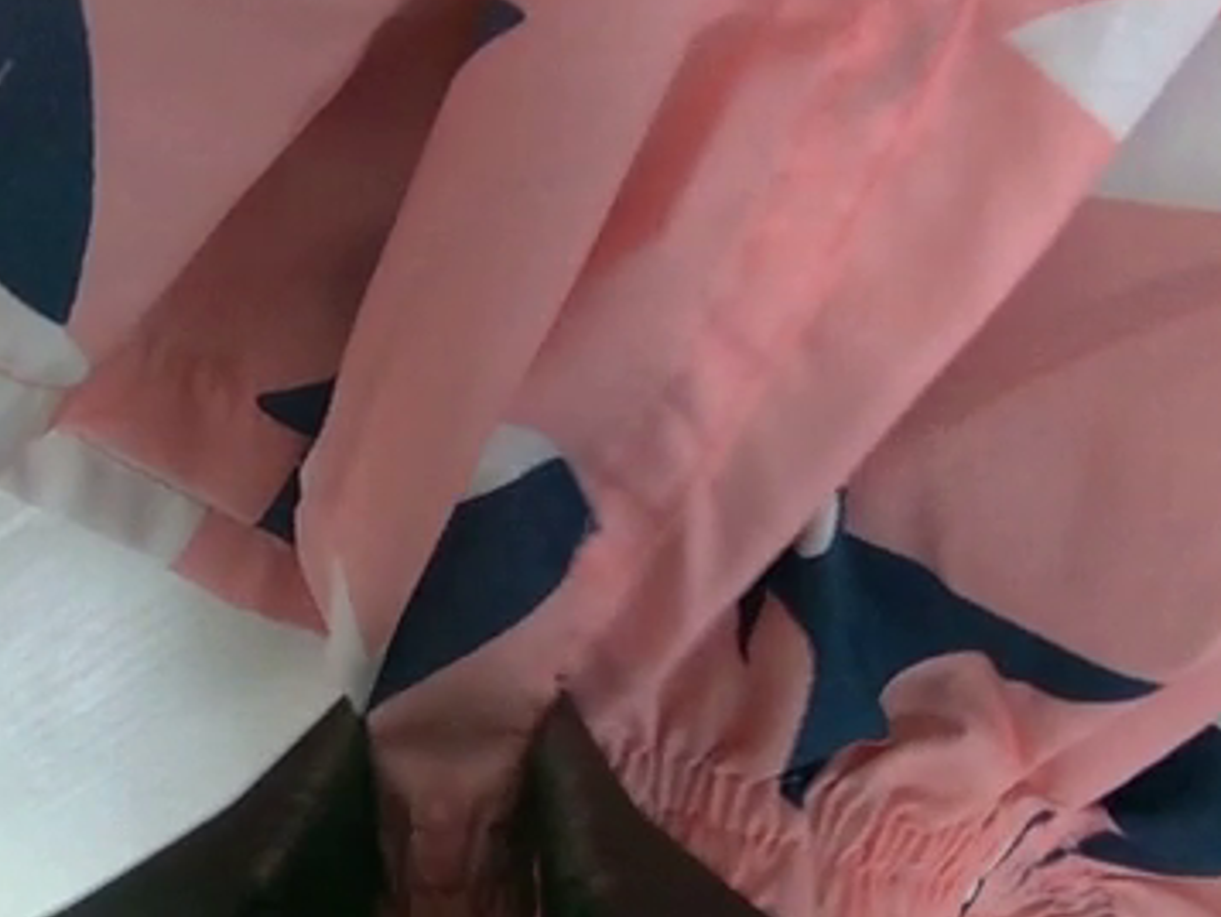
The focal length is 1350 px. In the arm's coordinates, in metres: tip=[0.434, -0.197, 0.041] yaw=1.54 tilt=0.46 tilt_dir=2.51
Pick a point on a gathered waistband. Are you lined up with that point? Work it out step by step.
Gathered waistband: pixel (449, 816)
Spot straight below the gripper: (451, 710)
Offset right in the image ≈ -0.004 m
Offset up in the image ≈ 0.001 m
Image right, in the arm's axes = (cos(yaw), sin(yaw)) = (cos(1.54), sin(1.54)) = (0.031, 1.000)
Image up, in the arm's axes = (-sin(yaw), cos(yaw)) = (-1.000, 0.031)
Move = offset right * image right + offset up * image up = -0.004 * (0.031, 1.000) + 0.001 * (-1.000, 0.031) = (-0.001, -0.004) m
Target = tip + move = (0.434, -0.197) + (-0.001, -0.004) = (0.433, -0.201) m
Distance to move = sqrt((-0.001)^2 + (-0.004)^2) = 0.004 m
Lined up (within 0.02 m)? 0.004 < 0.02, so yes
